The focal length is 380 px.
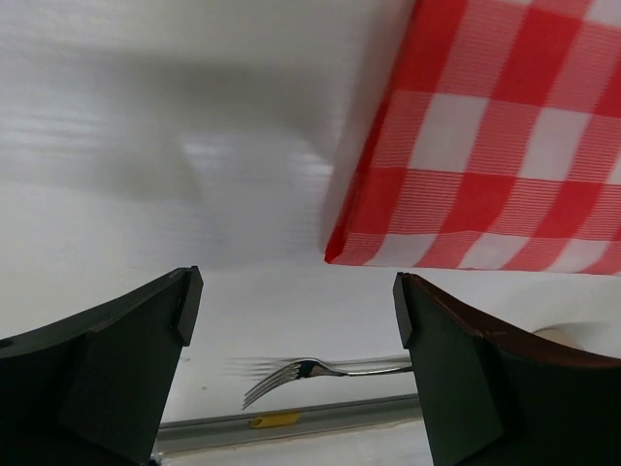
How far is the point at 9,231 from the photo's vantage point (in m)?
0.153

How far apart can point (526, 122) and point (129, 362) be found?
0.531ft

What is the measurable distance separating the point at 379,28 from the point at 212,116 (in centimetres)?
6.7

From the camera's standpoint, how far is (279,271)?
0.202 metres

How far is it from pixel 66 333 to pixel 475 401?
0.299 feet

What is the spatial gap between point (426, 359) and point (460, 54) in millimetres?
99

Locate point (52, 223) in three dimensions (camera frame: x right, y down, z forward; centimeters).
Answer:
(-10.6, -0.5, 15.5)

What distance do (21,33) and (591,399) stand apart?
0.160 metres

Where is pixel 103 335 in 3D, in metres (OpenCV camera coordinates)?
(-0.048, 0.023, 0.087)

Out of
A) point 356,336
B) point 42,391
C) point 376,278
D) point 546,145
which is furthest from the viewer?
point 356,336

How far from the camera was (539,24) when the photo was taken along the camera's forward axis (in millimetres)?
127

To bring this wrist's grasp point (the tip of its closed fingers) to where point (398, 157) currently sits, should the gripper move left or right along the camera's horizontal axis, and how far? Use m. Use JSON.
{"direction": "right", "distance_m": 0.041}

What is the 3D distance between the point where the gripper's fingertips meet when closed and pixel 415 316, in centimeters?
4.8

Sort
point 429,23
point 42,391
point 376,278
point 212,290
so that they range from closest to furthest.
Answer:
point 42,391
point 429,23
point 212,290
point 376,278

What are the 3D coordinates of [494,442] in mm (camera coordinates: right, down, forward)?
(36, 41, 74)

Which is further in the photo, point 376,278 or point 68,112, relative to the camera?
point 376,278

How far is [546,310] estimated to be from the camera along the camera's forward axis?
0.298 metres

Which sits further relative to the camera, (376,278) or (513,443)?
(376,278)

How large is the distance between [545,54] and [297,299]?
0.529 feet

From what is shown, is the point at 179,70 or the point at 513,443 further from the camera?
the point at 179,70

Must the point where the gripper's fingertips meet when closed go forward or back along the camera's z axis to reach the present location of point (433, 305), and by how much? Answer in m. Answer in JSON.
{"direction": "back", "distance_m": 0.039}

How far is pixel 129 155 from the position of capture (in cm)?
14.3

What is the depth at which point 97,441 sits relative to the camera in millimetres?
86

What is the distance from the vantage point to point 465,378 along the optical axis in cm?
8.8

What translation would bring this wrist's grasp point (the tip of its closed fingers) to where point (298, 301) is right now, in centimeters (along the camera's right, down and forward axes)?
(-0.1, 2.1, 7.3)

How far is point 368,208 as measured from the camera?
6.64 inches

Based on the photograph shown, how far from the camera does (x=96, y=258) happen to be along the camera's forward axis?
171 mm
